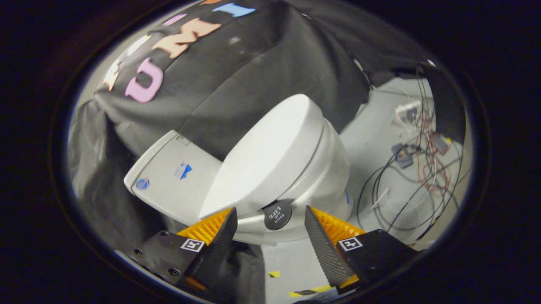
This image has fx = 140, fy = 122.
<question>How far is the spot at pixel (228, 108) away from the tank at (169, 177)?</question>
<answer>about 18.6 in</answer>
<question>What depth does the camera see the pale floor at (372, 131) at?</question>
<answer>about 23.9 in</answer>
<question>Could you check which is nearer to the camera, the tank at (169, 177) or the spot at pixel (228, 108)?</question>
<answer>the tank at (169, 177)</answer>
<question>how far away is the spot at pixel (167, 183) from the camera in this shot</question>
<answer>about 13.6 in</answer>
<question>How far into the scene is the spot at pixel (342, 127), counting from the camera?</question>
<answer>about 30.5 in</answer>
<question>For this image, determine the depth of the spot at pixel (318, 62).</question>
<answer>about 22.6 in</answer>
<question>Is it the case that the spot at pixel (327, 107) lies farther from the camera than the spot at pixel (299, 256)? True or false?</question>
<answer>true</answer>
